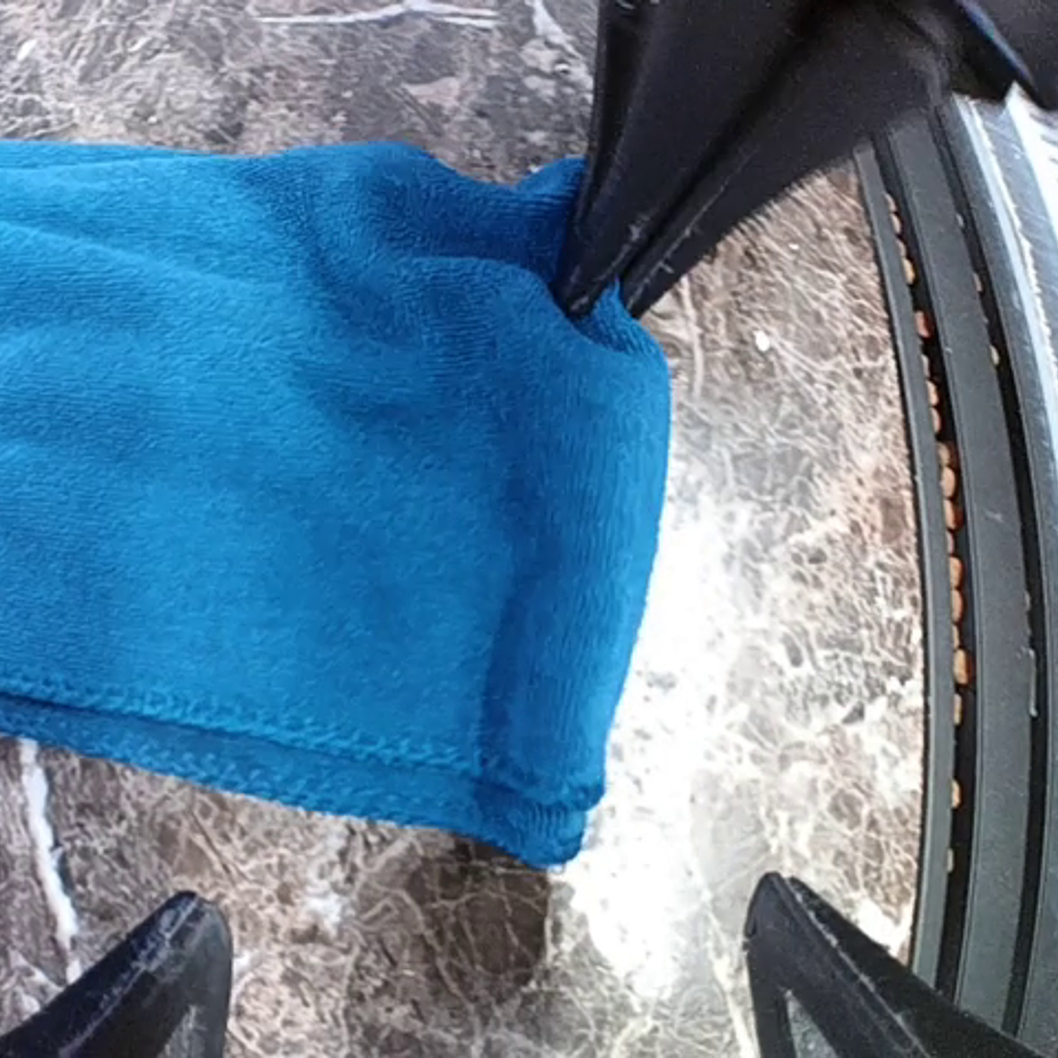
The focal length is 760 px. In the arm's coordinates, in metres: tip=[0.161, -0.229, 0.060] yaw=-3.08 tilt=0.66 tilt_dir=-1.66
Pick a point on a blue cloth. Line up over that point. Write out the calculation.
Blue cloth: pixel (219, 472)
Going straight down, the gripper lands at: (459, 861)
Offset right in the picture ≈ -0.047 m
Offset up in the picture ≈ 0.076 m
Picture right, in the arm's axes = (cos(yaw), sin(yaw)) = (cos(-3.08), sin(-3.08)) = (-0.998, -0.062)
Picture up, in the arm's axes = (-sin(yaw), cos(yaw)) = (0.062, -0.998)
Move = offset right × picture right + offset up × picture up = -0.047 × (-0.998, -0.062) + 0.076 × (0.062, -0.998) = (0.052, -0.073) m
Target = tip + move = (0.161, -0.229) + (0.052, -0.073) = (0.213, -0.302) m
Length of the move = √(0.052² + (-0.073)²) = 0.090 m
Lined up before the move (within 0.02 m)? 0.090 ≥ 0.02, so no
